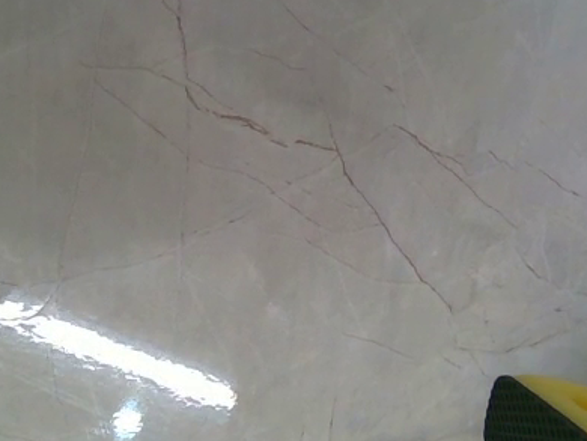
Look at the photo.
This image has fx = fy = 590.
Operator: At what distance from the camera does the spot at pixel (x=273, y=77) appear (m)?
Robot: That's 0.117 m.
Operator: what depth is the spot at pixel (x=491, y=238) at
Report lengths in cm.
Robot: 15.7 cm, roughly.
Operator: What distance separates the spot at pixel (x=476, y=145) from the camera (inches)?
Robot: Maybe 5.7 in.
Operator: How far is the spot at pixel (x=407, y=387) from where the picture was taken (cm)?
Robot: Estimated at 16.5 cm.
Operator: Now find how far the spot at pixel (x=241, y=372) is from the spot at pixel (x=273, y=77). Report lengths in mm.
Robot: Best guess: 68 mm.
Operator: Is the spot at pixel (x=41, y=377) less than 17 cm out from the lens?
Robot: yes
